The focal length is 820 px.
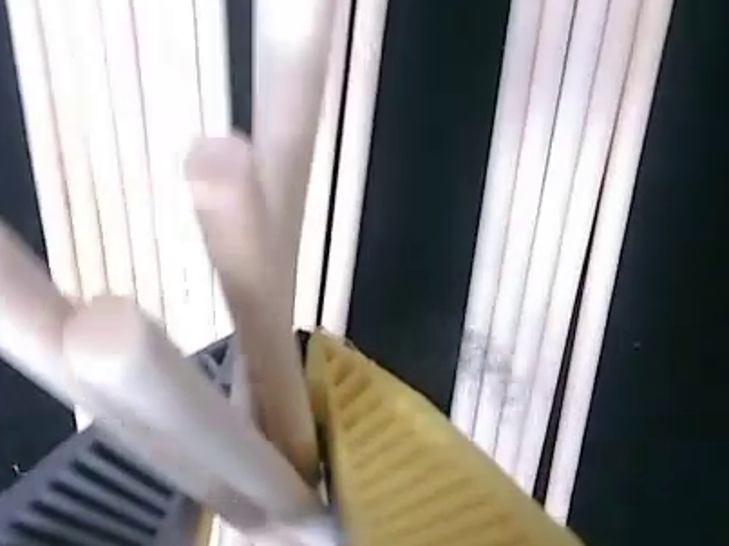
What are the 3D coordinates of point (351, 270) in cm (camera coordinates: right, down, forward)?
(-0.3, -0.1, 16.5)

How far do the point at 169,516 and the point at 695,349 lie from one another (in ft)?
0.423

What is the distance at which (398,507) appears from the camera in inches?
3.81

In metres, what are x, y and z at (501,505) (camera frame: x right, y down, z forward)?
(0.015, 0.026, 0.096)

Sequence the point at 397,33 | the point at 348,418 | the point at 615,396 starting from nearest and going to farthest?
the point at 348,418 → the point at 397,33 → the point at 615,396

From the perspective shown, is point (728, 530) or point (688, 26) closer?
point (688, 26)

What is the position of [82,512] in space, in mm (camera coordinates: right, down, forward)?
(-31, 26, 90)

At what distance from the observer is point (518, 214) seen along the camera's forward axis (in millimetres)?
160

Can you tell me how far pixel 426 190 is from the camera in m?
0.161

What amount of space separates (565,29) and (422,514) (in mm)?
89

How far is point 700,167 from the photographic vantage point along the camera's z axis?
161 mm

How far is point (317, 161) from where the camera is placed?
15.3 centimetres

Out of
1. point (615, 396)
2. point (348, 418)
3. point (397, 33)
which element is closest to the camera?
point (348, 418)

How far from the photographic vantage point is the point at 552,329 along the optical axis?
0.174 m

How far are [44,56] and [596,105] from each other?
0.323ft

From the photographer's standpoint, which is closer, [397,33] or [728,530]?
[397,33]

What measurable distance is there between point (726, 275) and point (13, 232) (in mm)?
144

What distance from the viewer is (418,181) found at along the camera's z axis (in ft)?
0.526

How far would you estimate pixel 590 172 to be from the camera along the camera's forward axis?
0.512ft

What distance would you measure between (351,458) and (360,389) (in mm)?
14

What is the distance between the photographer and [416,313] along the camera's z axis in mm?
175

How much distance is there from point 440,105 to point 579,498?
10.4cm

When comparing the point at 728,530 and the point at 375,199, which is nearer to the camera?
the point at 375,199
